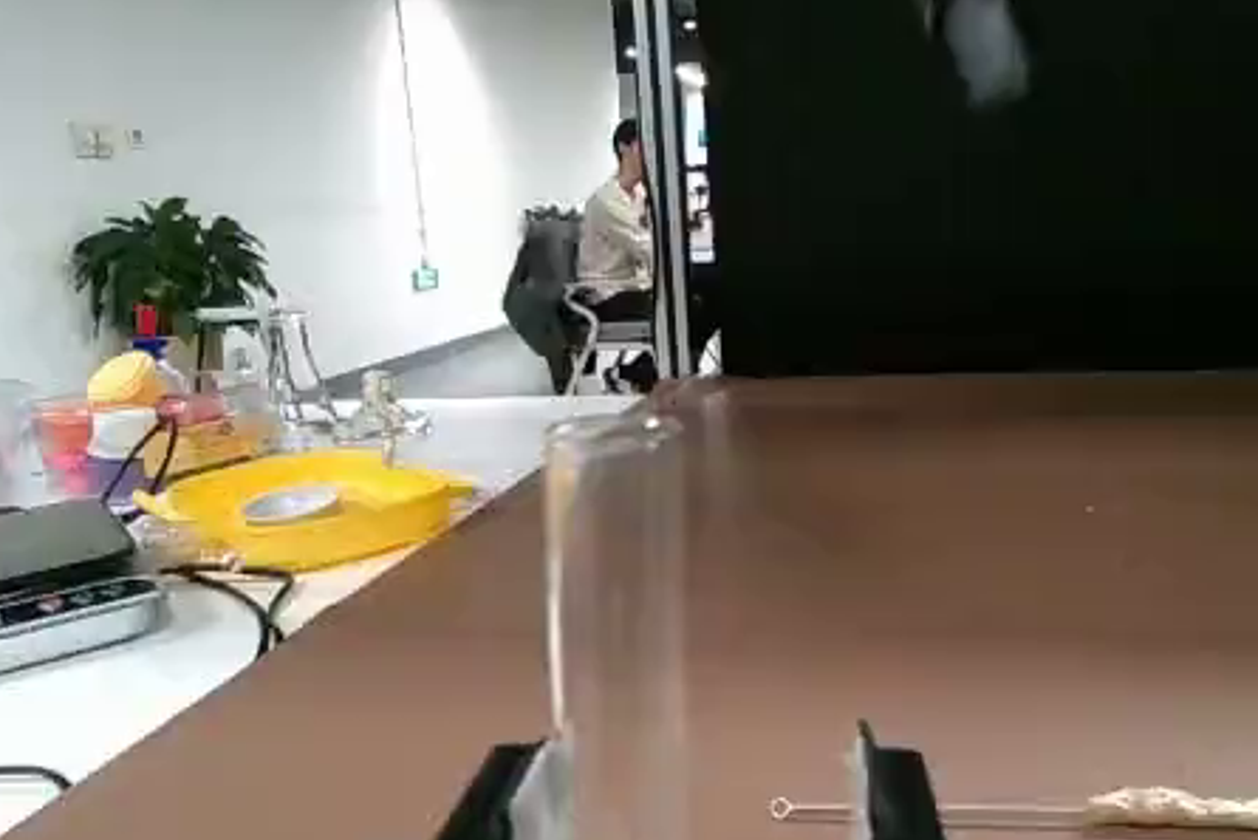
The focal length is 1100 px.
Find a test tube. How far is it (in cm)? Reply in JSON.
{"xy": [612, 468], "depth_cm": 16.1}
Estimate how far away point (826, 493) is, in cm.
78.2
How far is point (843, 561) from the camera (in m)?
0.63
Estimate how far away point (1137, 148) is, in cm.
117.2
